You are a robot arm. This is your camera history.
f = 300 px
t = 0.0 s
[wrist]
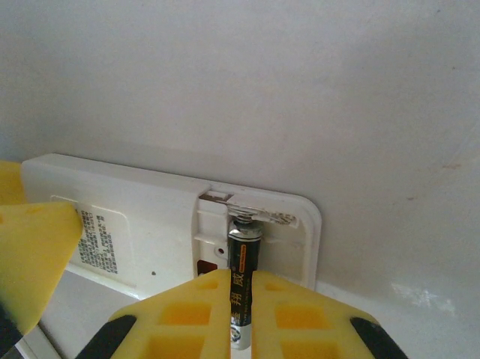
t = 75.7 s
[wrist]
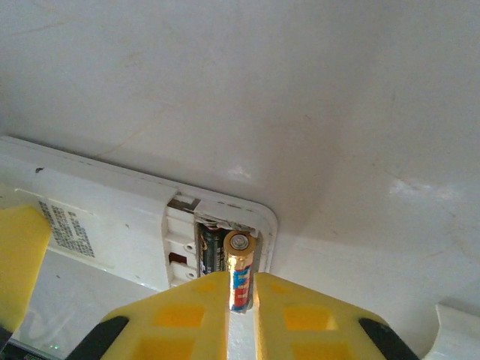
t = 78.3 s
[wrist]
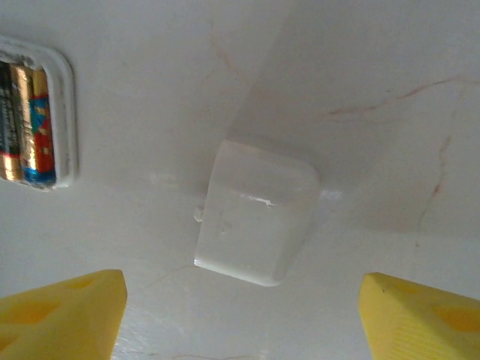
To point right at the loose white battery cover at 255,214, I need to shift 0.4 cm to the right and 1.4 cm up.
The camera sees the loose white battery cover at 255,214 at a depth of 10.5 cm.
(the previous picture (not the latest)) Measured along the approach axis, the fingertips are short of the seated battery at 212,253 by 1.2 cm.
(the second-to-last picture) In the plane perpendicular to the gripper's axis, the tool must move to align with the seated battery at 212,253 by 1.1 cm to the left and 0.3 cm up.
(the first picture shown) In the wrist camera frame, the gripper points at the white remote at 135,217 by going up.
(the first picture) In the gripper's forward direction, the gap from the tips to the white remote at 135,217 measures 1.3 cm.
